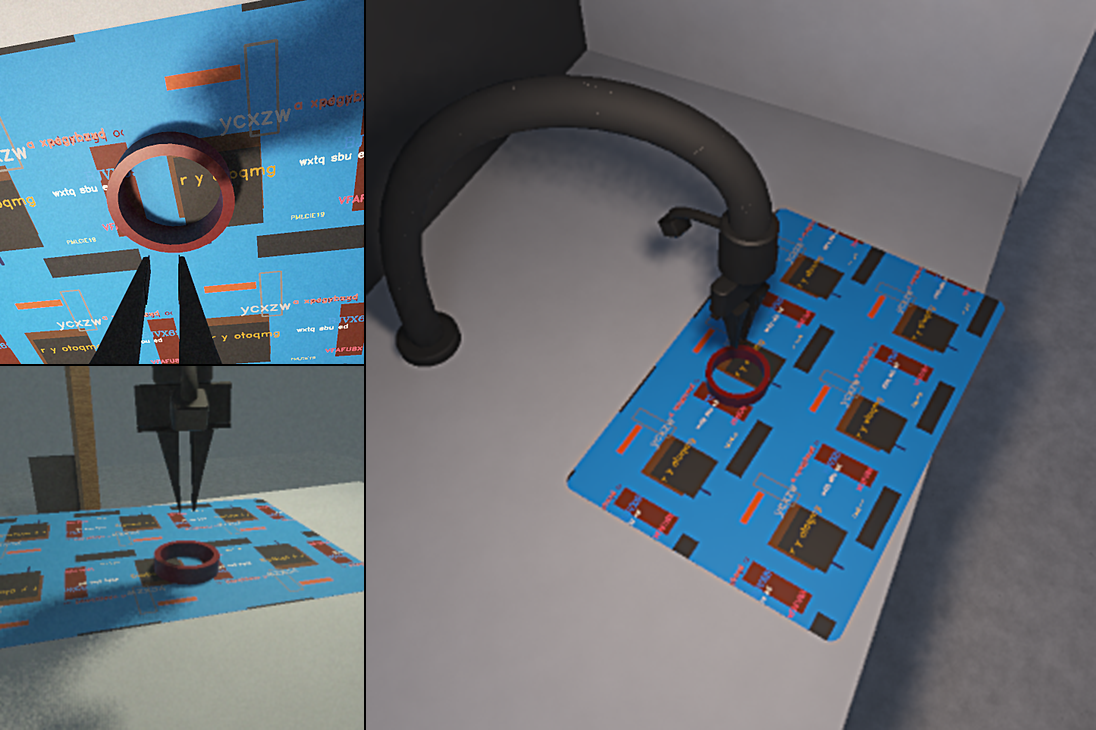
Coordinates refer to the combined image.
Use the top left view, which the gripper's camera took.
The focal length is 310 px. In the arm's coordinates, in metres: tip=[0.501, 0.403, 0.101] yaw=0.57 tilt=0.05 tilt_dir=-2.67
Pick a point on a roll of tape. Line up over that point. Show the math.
Roll of tape: pixel (162, 233)
Going straight down, the gripper lands at: (175, 182)
Offset right in the image ≈ -0.010 m
Offset up in the image ≈ -0.042 m
Image right, in the arm's axes = (cos(yaw), sin(yaw)) = (cos(0.57), sin(0.57)) = (0.842, 0.540)
Image up, in the arm's axes = (-sin(yaw), cos(yaw)) = (-0.540, 0.842)
Move = offset right × image right + offset up × image up = -0.010 × (0.842, 0.540) + (-0.042) × (-0.540, 0.842) = (0.014, -0.041) m
Goal = tip + move = (0.501, 0.403) + (0.014, -0.041) = (0.515, 0.362) m
Length of the move = √(0.014² + (-0.041)²) = 0.043 m
Lined up already (within 0.02 m)? 0.043 ≥ 0.02, so no
